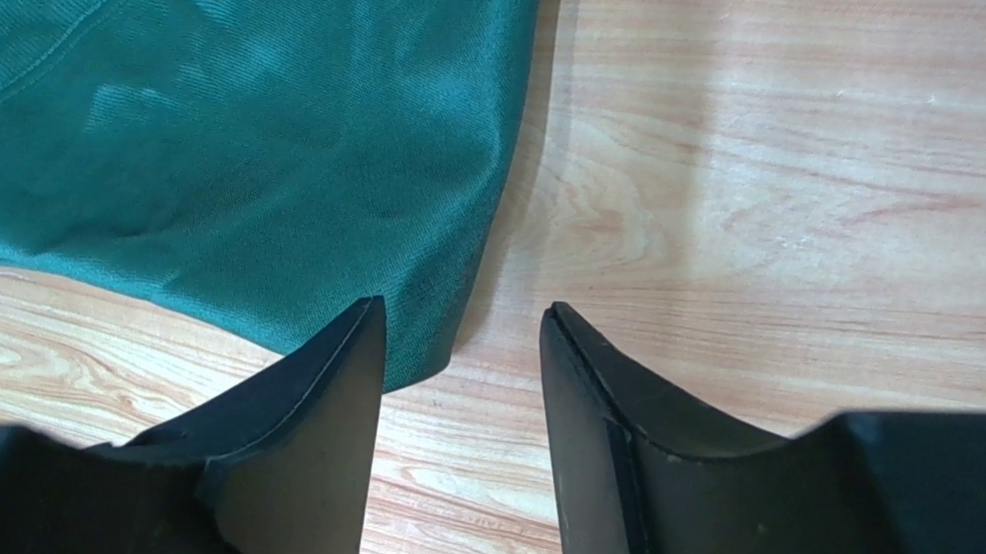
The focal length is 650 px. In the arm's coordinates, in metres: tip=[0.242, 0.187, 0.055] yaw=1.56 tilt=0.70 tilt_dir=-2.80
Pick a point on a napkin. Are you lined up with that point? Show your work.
Napkin: pixel (237, 108)
Spot straight below the gripper: (501, 267)
Error right in the image ≈ -0.083 m
Error up in the image ≈ 0.046 m
Image right, in the arm's axes = (cos(yaw), sin(yaw)) = (cos(1.56), sin(1.56)) = (0.011, 1.000)
Image up, in the arm's axes = (-sin(yaw), cos(yaw)) = (-1.000, 0.011)
Move = error right * image right + error up * image up = -0.083 * (0.011, 1.000) + 0.046 * (-1.000, 0.011) = (-0.047, -0.082) m
Target = tip + move = (0.242, 0.187) + (-0.047, -0.082) = (0.195, 0.105) m
Distance to move = sqrt((-0.047)^2 + (-0.082)^2) = 0.095 m
Lined up (within 0.02 m)? 0.095 >= 0.02, so no
